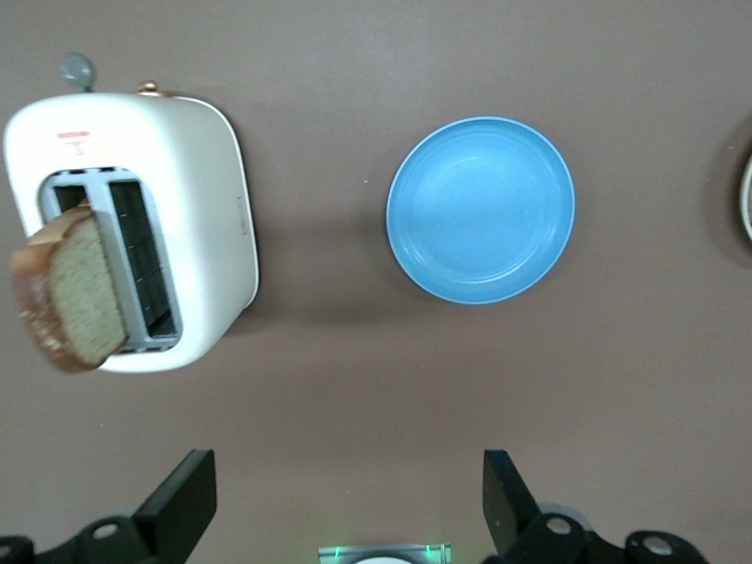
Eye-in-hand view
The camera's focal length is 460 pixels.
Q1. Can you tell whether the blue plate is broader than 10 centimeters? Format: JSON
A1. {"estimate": true}

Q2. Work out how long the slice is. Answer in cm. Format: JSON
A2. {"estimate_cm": 10.4}

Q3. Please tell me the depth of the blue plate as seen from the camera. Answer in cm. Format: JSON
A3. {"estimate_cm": 49.3}

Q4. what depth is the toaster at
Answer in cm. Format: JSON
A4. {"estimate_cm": 32.8}

